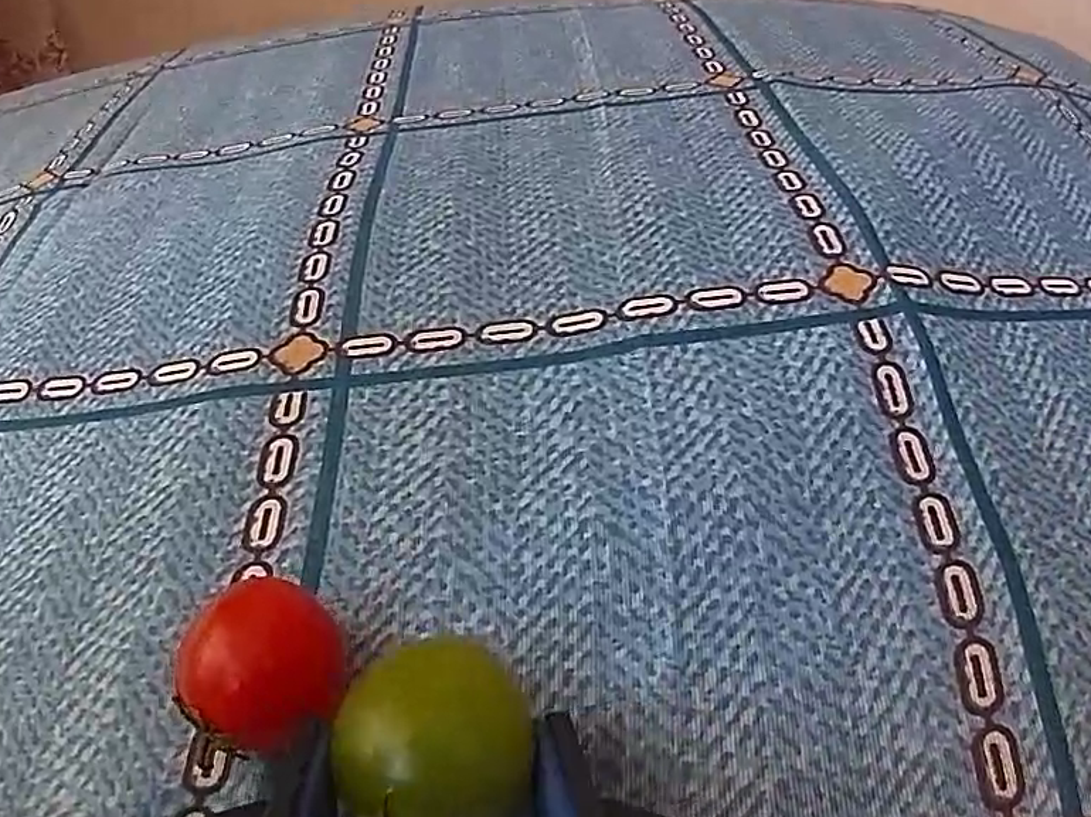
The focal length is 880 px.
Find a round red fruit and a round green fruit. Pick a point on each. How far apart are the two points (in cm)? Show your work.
Round red fruit: at (261, 659), depth ≈ 12.3 cm
Round green fruit: at (431, 736), depth ≈ 10.7 cm
Gap in the image plane ≈ 2.5 cm
Depth gap = 12.3 - 10.7 = 1.6 cm
Straight-line distance = sqrt(gap in the image plane^2 + depth gap^2) = sqrt(2.5^2 + 1.6^2) = 3.0 cm
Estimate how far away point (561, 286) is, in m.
0.196
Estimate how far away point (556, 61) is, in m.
0.295
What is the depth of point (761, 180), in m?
0.211
